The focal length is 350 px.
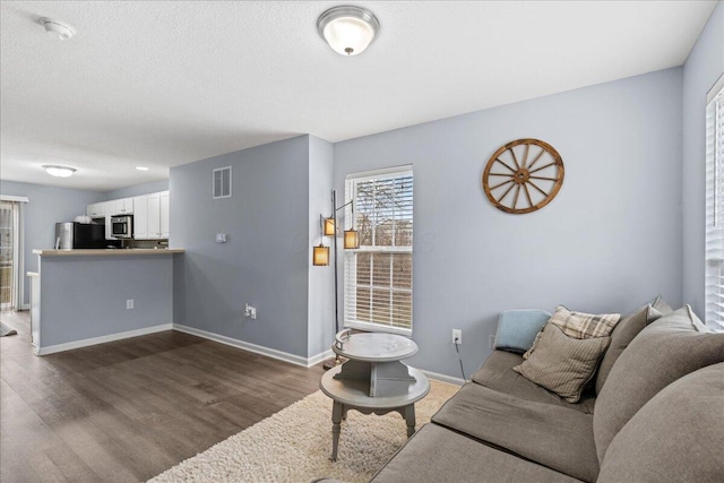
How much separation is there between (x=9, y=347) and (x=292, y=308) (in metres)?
3.49

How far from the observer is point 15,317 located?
19.1 ft

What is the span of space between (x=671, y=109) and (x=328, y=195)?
9.49 ft

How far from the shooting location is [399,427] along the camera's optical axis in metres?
2.35

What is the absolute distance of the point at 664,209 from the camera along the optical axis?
2.28 m

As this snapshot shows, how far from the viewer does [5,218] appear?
6.34 meters

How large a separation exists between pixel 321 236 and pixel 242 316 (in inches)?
56.7

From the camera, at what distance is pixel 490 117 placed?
2.91m

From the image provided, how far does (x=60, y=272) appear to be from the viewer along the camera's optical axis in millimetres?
4055

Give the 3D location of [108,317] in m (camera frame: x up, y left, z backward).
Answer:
(-0.98, 3.28, -4.46)

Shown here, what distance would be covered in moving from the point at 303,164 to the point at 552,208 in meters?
2.37

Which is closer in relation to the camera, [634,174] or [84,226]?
[634,174]

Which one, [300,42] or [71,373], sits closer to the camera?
[300,42]

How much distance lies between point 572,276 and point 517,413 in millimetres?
1401

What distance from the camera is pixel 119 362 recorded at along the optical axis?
3619mm

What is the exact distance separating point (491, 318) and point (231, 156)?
11.6ft

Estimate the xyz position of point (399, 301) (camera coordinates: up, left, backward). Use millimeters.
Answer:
(-602, -381, -3475)

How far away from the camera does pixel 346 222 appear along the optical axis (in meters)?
3.83

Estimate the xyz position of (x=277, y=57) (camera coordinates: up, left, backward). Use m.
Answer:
(1.14, 0.52, -2.14)

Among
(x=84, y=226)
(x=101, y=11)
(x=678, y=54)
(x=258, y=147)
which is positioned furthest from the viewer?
(x=84, y=226)

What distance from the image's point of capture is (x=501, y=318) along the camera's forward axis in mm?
2578

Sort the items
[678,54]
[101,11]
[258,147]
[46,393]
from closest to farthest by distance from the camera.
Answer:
1. [101,11]
2. [678,54]
3. [46,393]
4. [258,147]

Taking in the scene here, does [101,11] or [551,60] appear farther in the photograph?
[551,60]
